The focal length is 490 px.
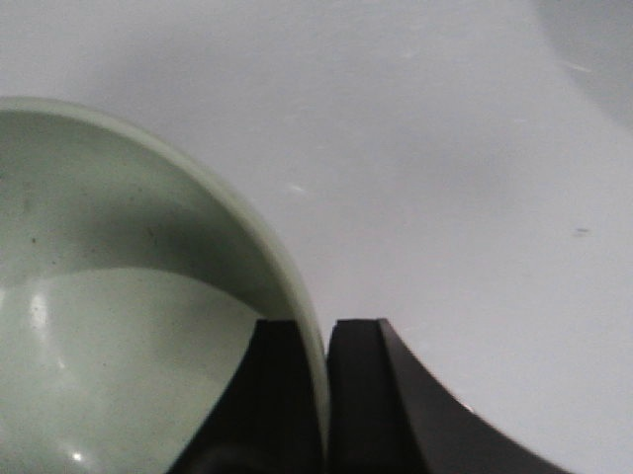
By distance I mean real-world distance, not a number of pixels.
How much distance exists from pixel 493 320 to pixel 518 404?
0.037 meters

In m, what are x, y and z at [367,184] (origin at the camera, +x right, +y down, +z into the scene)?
(0.024, -0.018, 0.213)

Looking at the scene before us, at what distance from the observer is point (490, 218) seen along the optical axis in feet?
0.682

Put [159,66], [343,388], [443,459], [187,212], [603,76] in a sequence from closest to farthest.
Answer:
[443,459]
[343,388]
[187,212]
[603,76]
[159,66]

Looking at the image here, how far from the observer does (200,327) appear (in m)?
0.164

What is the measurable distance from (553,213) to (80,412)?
193mm

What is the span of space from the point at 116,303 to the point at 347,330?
0.294 ft

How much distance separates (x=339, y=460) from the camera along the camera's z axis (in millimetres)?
77

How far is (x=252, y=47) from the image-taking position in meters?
0.218

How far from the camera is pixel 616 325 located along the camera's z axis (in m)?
0.203

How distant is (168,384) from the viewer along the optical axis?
0.533 feet

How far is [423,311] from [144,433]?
0.119 metres

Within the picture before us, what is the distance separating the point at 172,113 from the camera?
0.222 m

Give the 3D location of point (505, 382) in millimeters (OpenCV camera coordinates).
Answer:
(82, 67, 208)

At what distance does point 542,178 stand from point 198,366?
15.6 cm

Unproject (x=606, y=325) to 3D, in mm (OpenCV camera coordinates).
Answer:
(121, 41, 203)

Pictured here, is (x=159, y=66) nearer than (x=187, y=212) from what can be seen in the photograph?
No

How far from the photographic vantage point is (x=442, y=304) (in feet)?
0.691

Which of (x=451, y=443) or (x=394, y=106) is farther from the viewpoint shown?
(x=394, y=106)

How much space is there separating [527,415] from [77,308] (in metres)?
0.182

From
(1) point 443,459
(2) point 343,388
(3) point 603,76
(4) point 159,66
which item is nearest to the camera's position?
(1) point 443,459

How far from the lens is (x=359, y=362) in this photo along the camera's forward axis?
0.100m
